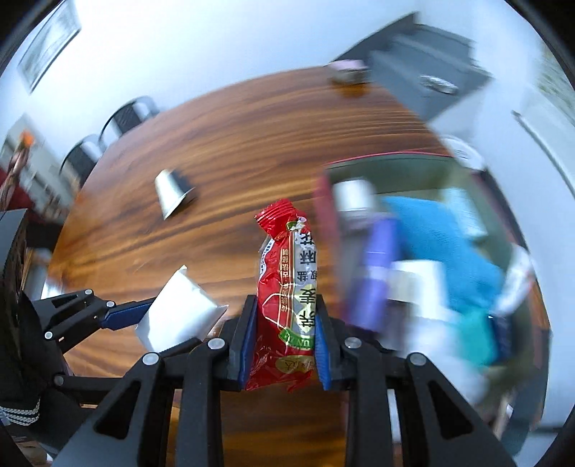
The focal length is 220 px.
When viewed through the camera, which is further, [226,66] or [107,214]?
[226,66]

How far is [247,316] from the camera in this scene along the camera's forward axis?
92 mm

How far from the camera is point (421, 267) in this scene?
0.147 meters

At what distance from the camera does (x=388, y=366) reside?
6.5 cm

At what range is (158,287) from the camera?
0.238 m

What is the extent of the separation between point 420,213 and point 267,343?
0.150 meters

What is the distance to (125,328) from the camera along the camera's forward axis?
218mm

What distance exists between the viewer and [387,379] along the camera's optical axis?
0.061m

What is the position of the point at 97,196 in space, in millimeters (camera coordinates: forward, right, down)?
(419, -490, -128)

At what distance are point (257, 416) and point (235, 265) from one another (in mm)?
156

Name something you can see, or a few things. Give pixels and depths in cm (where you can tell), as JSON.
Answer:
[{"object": "pink-rimmed container", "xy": [325, 201]}, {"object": "red snack packet", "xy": [286, 287], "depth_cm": 10.3}]

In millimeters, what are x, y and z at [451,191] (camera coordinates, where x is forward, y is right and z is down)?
(190, 190, -60)

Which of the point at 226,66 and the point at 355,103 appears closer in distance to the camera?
the point at 355,103

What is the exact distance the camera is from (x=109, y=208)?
0.367 meters

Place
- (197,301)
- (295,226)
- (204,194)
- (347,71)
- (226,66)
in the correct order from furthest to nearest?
(226,66), (347,71), (204,194), (197,301), (295,226)

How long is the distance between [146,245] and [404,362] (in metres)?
0.330

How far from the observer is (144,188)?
1.181 feet

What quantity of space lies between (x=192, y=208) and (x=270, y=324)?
9.74 inches
